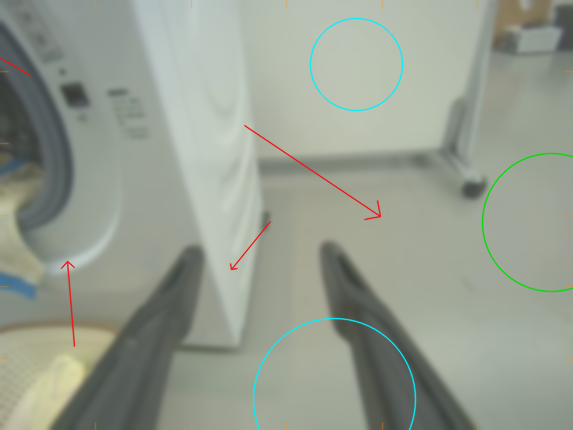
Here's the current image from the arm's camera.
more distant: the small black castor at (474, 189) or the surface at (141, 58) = the small black castor at (474, 189)
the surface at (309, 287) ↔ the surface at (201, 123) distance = 42.7 centimeters
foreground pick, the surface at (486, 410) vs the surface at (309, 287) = the surface at (486, 410)
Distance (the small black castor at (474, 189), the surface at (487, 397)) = 57.3 centimeters
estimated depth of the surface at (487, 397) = 46.1 centimeters
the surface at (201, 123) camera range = 34.8 centimeters
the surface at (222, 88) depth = 44.4 centimeters
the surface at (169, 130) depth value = 27.3 centimeters
